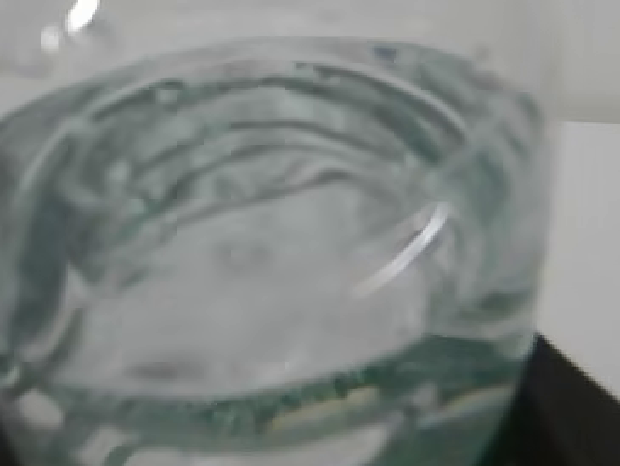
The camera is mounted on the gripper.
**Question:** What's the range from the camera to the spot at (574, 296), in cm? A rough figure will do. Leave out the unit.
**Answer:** 33

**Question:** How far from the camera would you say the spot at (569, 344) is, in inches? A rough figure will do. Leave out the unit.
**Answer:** 12

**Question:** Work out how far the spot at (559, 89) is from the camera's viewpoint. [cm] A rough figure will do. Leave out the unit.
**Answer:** 44

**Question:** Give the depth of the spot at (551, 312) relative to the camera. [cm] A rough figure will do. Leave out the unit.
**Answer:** 33

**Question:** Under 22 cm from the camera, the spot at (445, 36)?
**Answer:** nope

